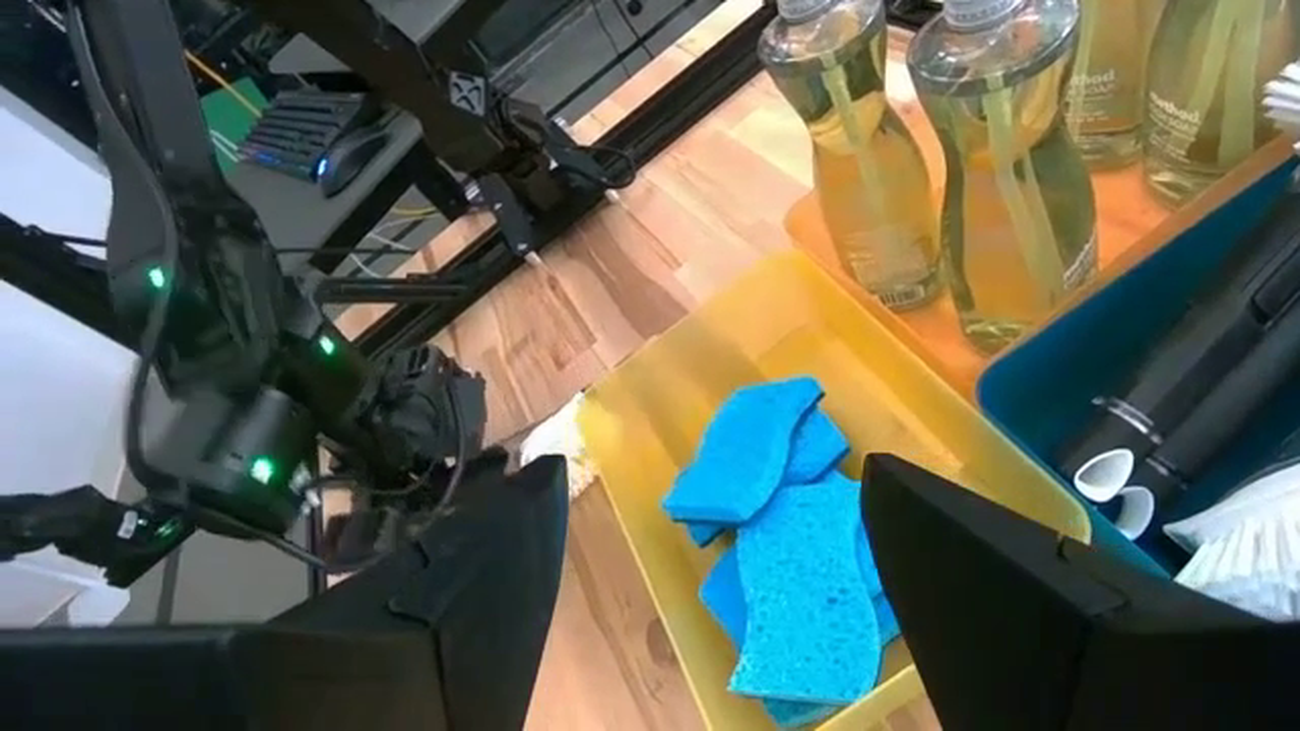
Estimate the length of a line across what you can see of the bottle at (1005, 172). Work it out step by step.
Physical size ≈ 6.6 cm
Opposite edges: (946, 178), (1086, 166)
Size in pixels = √((1086 - 946)² + (178 - 166)²) = 141 px
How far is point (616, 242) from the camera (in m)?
0.649
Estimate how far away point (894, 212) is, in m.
0.374
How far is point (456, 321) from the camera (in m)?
0.712
